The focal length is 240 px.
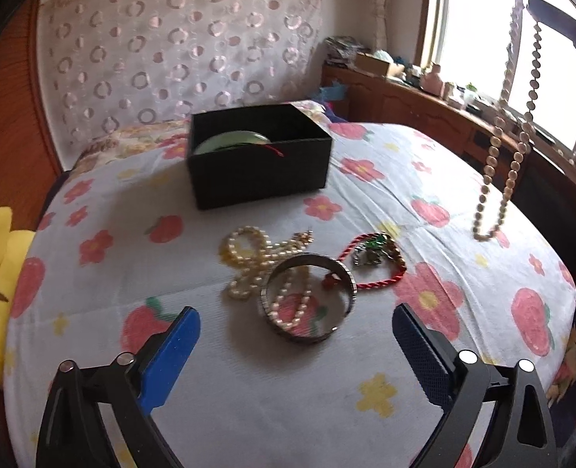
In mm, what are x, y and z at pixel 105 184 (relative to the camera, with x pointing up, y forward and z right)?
(67, 247, -242)

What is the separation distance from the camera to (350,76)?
62.95 inches

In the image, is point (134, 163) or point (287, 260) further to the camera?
point (134, 163)

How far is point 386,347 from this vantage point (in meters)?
0.128

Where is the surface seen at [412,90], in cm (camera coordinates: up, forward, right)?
(92.5, 119.5, 78.5)

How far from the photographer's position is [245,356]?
0.123 meters

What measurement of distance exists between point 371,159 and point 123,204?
309mm

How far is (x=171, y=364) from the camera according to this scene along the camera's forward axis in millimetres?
75

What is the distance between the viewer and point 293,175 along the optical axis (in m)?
0.213

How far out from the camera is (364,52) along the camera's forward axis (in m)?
1.601

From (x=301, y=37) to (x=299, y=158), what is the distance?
6.910ft

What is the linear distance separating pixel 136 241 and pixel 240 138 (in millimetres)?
125

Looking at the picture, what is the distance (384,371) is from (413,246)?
4.46 inches

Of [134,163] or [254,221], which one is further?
[134,163]

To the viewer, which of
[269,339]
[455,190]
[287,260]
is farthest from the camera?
[455,190]

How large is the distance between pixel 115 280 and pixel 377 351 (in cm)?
19.4

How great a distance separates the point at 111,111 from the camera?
135.0 cm

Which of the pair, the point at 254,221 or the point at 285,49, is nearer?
the point at 254,221

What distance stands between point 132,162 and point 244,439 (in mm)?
345

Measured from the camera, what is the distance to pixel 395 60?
1439mm

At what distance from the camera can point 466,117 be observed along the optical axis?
3.004 ft

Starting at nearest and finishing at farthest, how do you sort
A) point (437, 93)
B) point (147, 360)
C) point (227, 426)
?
point (147, 360) < point (227, 426) < point (437, 93)

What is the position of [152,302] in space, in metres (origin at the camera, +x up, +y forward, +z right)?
(-0.046, 0.143, -0.093)
